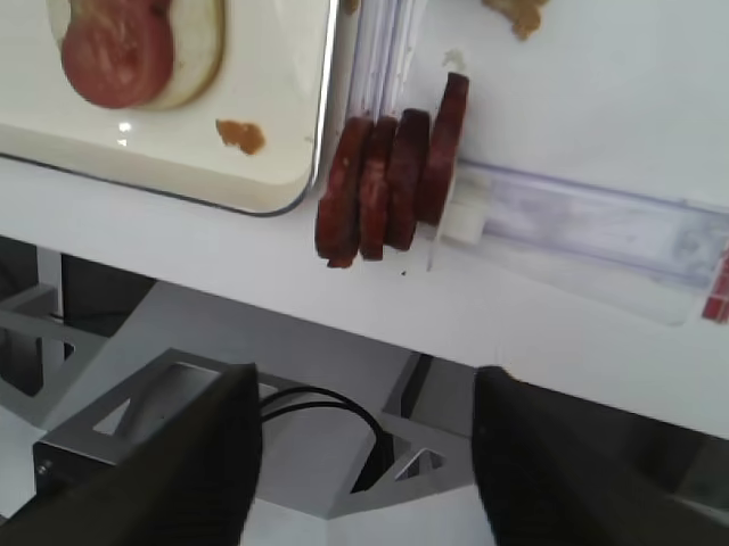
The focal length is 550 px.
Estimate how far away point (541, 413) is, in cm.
9.5
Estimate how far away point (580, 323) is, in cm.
26.3
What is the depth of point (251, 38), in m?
0.26
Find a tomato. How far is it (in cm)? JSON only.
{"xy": [117, 51], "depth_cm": 25.1}
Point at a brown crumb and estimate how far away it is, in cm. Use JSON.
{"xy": [246, 137], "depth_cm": 27.2}
